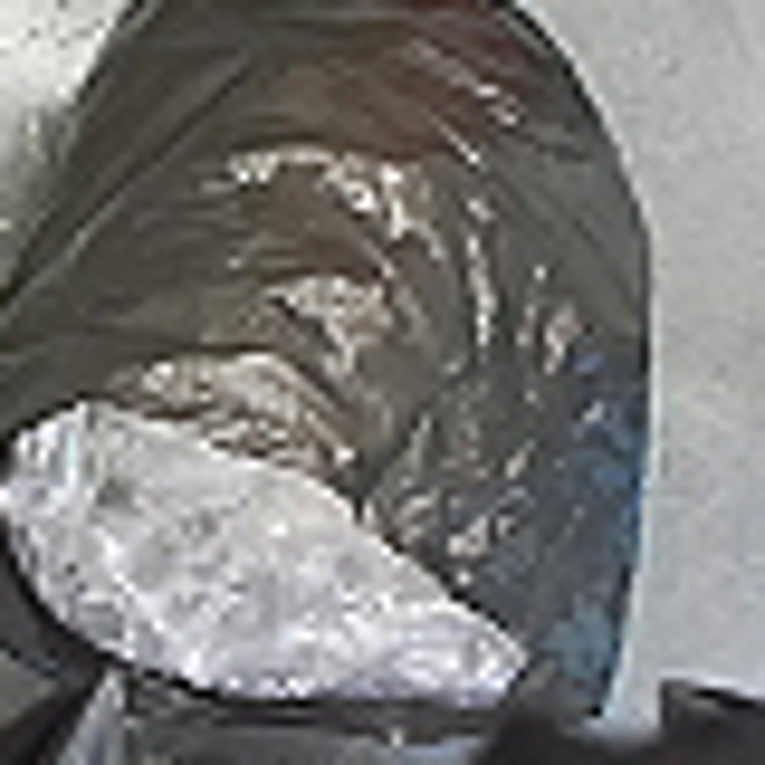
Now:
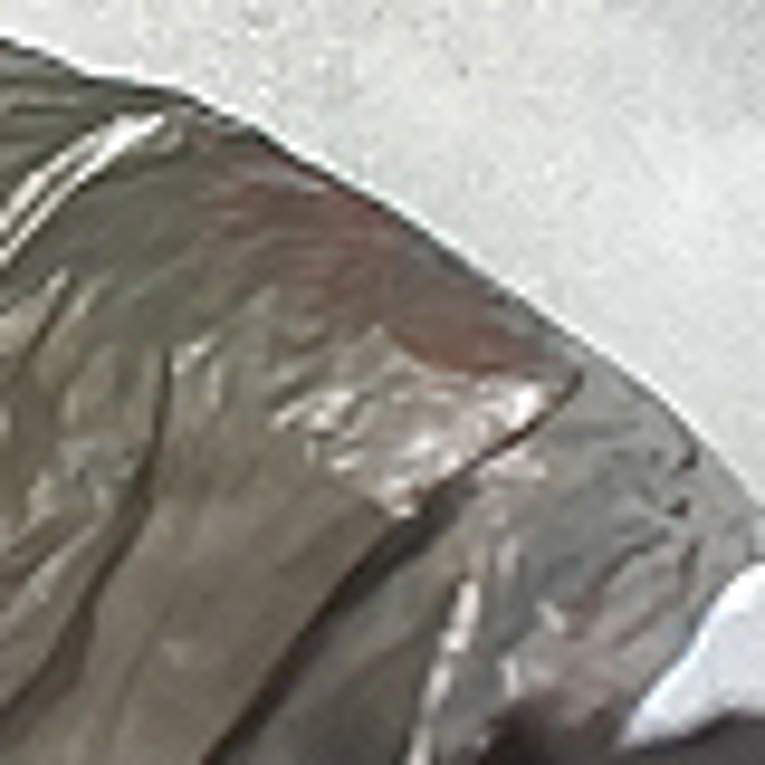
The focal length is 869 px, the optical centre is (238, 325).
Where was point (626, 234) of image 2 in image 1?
[712, 113]
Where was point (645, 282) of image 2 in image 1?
[724, 163]
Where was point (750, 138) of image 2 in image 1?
out of view
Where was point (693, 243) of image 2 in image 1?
out of view
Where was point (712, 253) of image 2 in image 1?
out of view
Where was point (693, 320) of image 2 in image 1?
out of view
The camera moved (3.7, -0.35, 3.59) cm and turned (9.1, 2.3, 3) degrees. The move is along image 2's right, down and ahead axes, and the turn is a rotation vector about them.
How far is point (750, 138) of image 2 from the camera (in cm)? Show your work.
In image 1: out of view, so can't triangulate
Depth ≈ 92.8 cm
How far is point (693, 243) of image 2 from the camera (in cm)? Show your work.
In image 1: out of view, so can't triangulate
Depth ≈ 82.1 cm
